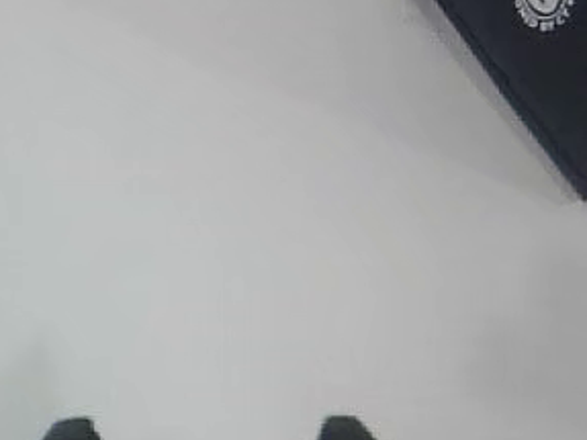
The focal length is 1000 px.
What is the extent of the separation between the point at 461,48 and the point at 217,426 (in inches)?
9.12

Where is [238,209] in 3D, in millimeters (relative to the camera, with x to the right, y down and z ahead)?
(-25, -5, 452)

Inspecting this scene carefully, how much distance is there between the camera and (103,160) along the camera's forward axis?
47.4 centimetres

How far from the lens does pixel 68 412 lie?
15.44 inches

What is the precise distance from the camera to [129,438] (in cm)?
38.5

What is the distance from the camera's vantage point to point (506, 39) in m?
0.461

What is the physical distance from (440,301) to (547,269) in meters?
0.045

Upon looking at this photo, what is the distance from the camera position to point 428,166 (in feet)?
1.512

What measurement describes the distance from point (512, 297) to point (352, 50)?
0.161 metres

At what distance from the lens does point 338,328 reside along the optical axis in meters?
0.411

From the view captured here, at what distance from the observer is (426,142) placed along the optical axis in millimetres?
470

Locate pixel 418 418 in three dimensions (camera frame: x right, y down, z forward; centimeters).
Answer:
(4.6, 7.4, 38.5)

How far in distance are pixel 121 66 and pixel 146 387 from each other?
189 mm

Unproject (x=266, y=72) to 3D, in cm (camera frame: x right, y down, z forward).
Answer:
(-1.3, -7.4, 50.5)

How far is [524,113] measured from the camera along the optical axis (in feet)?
1.517

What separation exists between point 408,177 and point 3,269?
186mm

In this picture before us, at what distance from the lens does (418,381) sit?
394 mm

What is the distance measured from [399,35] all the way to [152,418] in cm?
23.7
